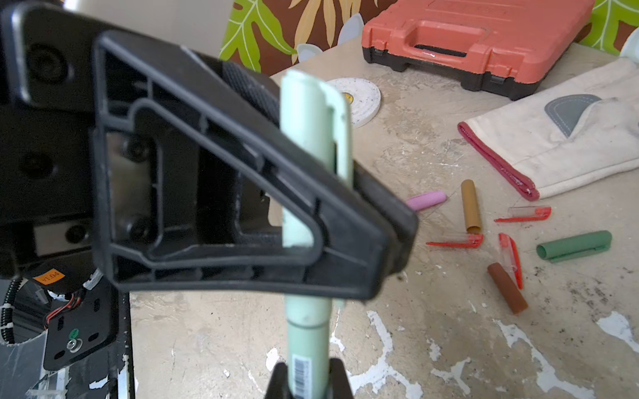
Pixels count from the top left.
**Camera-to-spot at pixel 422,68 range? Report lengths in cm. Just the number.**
48.7

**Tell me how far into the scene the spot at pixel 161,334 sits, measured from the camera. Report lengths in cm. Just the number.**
26.9

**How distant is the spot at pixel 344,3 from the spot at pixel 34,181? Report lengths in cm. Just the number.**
65.9

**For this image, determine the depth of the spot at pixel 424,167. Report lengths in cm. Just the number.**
35.7

